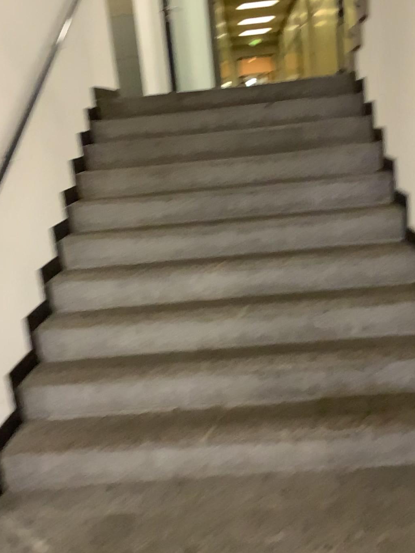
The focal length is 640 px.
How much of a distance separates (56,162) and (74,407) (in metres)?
1.62

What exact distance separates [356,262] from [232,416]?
3.67 feet

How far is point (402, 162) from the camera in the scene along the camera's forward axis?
3344 mm

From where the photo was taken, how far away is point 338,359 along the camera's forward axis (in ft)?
9.56

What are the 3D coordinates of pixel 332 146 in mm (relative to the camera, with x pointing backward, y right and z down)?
(-4140, 812, -842)

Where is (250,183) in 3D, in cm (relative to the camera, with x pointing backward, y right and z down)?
(-398, 27, -58)

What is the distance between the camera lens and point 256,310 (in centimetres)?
317

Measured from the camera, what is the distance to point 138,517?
238 cm

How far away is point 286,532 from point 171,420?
747 millimetres

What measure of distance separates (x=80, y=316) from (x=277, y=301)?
3.27 ft

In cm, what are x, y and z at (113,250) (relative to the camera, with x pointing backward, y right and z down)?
(-362, -53, -15)

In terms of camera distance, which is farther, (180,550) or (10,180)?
(10,180)

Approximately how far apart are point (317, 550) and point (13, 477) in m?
1.23

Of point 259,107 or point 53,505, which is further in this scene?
point 259,107

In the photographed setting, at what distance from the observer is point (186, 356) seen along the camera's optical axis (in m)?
3.00

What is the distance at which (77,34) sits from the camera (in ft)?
14.8

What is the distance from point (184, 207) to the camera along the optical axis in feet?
12.6

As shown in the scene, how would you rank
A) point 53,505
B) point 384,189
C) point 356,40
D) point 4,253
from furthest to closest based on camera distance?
1. point 356,40
2. point 384,189
3. point 4,253
4. point 53,505

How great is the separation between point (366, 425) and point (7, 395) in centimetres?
153

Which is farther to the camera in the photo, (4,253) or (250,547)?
(4,253)

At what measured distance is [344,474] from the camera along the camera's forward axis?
99.0 inches

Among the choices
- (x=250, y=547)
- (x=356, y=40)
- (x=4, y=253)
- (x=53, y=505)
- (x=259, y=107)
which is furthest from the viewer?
(x=259, y=107)

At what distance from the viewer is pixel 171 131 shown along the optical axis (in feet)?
15.0
